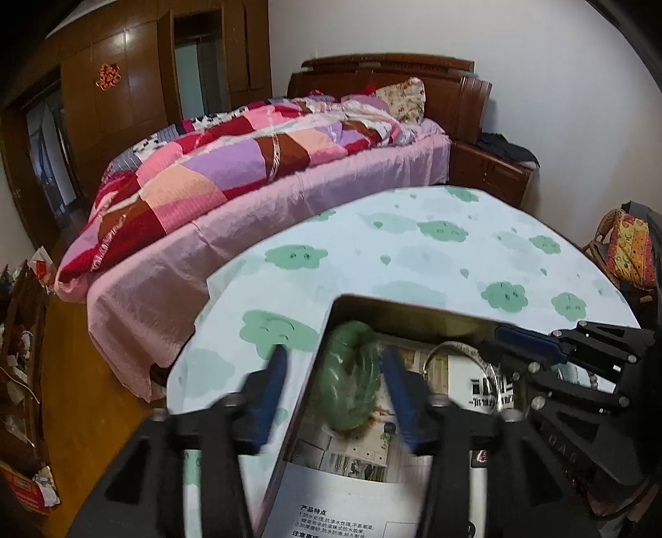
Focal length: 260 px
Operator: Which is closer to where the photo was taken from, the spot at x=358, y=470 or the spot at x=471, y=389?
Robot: It's the spot at x=358, y=470.
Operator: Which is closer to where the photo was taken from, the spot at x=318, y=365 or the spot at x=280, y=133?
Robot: It's the spot at x=318, y=365.
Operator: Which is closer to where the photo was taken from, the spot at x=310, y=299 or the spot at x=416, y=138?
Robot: It's the spot at x=310, y=299.
